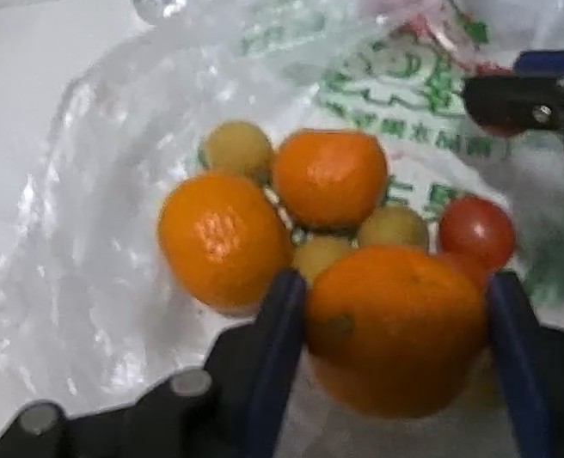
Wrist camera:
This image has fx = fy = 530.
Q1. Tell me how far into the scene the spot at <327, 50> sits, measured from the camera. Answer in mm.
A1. Approximately 226 mm.

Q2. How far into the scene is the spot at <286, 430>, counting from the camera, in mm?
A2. 154 mm.

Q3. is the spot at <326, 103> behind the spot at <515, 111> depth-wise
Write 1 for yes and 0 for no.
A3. 1

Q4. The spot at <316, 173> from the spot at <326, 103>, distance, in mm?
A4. It's about 72 mm.

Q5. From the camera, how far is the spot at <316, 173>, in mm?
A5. It's about 170 mm away.

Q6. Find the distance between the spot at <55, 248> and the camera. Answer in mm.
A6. Maybe 153 mm.

